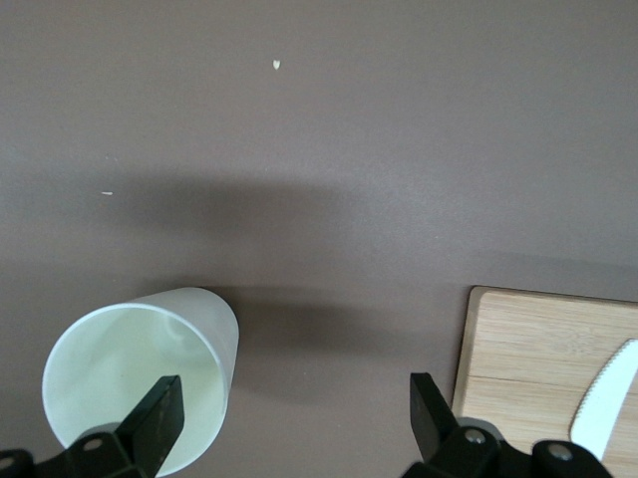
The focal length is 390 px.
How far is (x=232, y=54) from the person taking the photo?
224mm

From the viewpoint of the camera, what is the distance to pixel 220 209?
0.759ft

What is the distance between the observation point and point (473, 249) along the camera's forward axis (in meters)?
0.237

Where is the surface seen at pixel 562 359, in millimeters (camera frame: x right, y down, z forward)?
(144, 72, 229)

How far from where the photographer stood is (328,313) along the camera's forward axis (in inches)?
9.36

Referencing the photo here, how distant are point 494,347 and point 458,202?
0.089 m

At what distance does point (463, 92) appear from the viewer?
229mm

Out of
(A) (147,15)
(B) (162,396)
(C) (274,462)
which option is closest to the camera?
(B) (162,396)

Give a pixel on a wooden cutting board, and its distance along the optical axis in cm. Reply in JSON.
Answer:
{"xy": [543, 369], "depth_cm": 22.9}

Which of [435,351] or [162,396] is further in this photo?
[435,351]

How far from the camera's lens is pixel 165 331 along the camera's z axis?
9.24 inches

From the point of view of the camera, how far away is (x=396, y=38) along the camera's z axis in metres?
0.225

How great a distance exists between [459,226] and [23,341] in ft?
0.906

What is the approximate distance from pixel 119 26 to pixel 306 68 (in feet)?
0.364

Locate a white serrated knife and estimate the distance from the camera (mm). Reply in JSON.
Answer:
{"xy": [607, 399], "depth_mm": 230}

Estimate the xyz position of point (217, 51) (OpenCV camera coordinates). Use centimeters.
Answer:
(-6.0, -11.1, 22.4)

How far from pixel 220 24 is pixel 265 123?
6.3 cm

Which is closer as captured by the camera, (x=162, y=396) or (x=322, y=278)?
(x=162, y=396)

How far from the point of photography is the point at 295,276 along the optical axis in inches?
9.27
